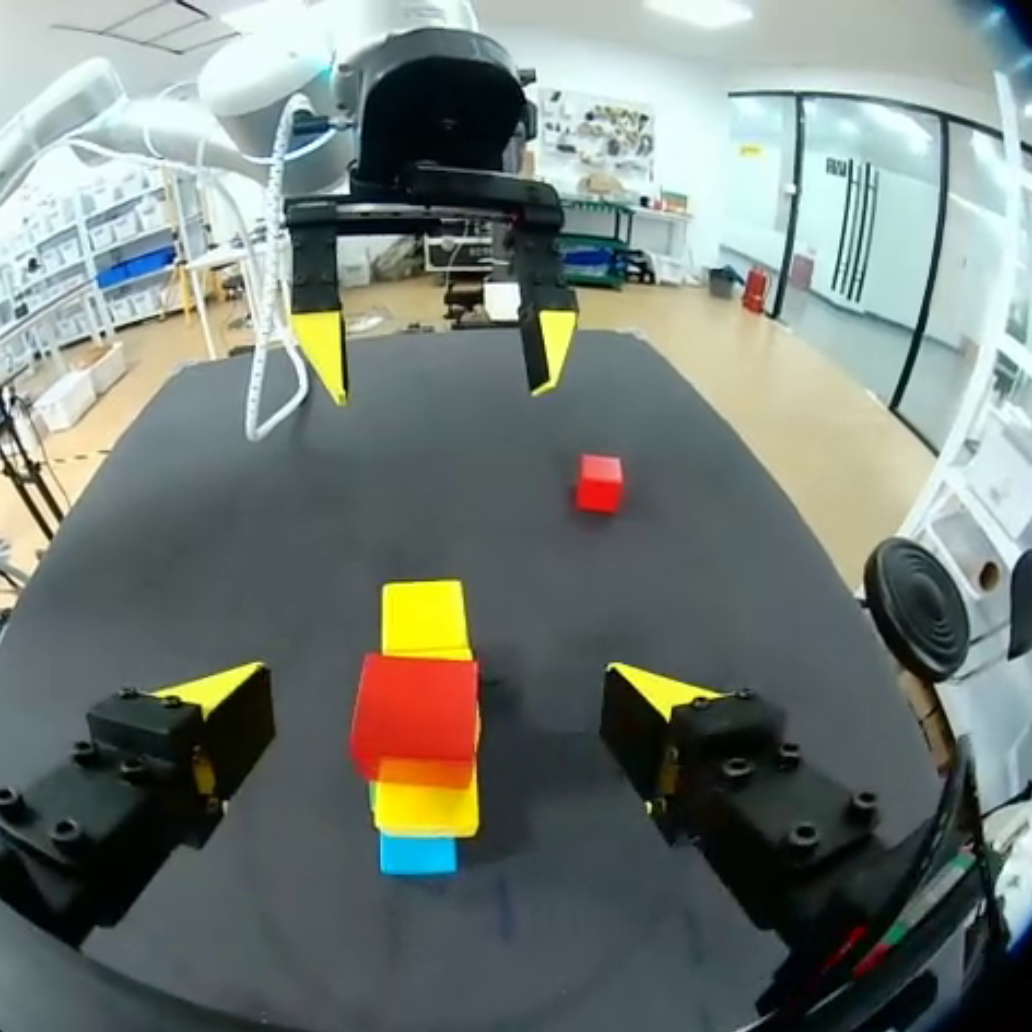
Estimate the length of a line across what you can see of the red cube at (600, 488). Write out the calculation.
True span: about 4.2 cm
Edge pixels: (600, 455), (600, 512)
Apparent span = 512 - 455 = 57 px
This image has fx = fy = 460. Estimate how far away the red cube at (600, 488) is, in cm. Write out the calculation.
Distance = focal length * true span / apparent span = 460 * 4.2 / 57 = 33.9 cm
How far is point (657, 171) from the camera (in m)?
3.217
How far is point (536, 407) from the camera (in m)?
0.440
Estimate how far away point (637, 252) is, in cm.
361.4
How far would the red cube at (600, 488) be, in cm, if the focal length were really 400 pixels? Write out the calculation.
Distance = focal length * true span / apparent span = 400 * 4.2 / 57 = 29.5 cm
